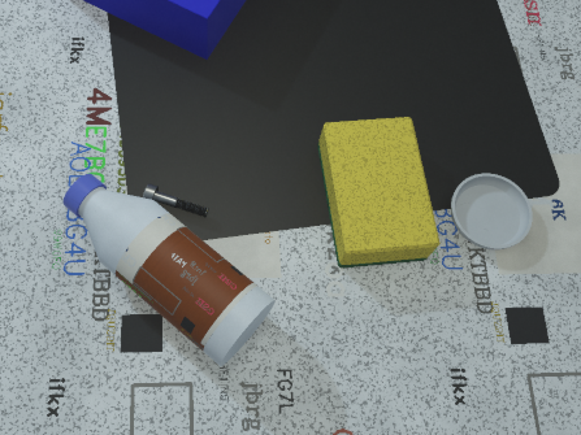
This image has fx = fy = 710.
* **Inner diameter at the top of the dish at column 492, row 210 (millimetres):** 58 millimeters
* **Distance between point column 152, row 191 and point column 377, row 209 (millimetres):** 166 millimeters
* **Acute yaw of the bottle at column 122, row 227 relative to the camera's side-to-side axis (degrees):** 39 degrees
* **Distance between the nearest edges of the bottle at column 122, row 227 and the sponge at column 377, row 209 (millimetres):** 63 millimeters
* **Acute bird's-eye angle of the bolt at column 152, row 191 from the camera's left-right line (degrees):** 17 degrees
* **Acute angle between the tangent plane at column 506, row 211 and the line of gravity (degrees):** 90 degrees
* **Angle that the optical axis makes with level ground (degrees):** 66 degrees
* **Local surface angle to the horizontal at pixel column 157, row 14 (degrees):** 90 degrees
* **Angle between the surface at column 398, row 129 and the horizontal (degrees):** 0 degrees
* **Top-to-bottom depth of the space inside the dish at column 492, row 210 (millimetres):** 9 millimeters
